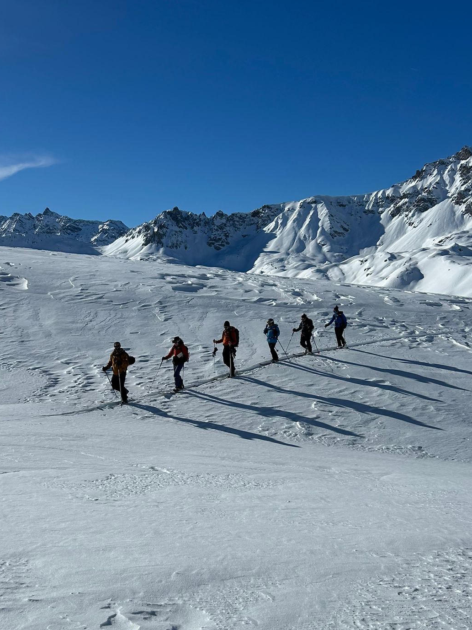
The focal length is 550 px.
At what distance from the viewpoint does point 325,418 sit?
13627mm

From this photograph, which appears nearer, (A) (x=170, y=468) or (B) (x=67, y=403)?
(A) (x=170, y=468)

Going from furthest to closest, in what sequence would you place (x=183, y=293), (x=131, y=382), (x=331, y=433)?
(x=183, y=293), (x=131, y=382), (x=331, y=433)

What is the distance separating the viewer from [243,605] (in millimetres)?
3692

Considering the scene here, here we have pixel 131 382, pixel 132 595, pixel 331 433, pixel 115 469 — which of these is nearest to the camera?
pixel 132 595

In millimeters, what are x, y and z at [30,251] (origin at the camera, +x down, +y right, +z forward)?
(-5013, -16458, 44228)

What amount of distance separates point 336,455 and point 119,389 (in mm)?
6962

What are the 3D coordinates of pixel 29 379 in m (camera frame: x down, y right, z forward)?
(2.02, -6.46, 16.88)

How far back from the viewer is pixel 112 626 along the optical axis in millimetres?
3220

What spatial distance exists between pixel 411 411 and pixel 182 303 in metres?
14.6

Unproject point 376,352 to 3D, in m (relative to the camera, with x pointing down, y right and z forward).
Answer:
(1.33, 4.82, 19.31)

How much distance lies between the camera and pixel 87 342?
21.1 meters

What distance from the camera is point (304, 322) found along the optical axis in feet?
61.1

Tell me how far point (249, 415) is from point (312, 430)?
5.59 feet

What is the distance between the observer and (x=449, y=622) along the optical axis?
367cm

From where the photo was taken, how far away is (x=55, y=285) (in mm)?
28883

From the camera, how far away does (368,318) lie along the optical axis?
81.2ft

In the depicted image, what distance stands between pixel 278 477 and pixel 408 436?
5486mm

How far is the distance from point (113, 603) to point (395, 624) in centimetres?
190

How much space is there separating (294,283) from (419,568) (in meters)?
29.4

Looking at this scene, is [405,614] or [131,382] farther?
[131,382]

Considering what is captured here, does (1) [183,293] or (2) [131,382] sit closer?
(2) [131,382]

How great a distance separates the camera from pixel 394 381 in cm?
1624
